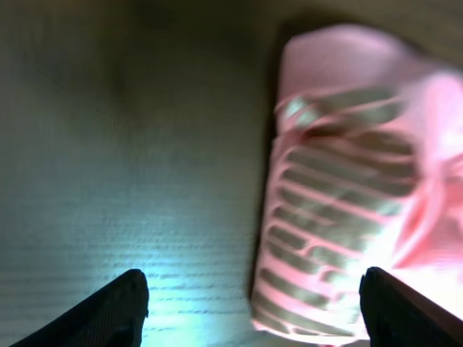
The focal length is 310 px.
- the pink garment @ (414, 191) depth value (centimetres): 16.1
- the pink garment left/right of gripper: right
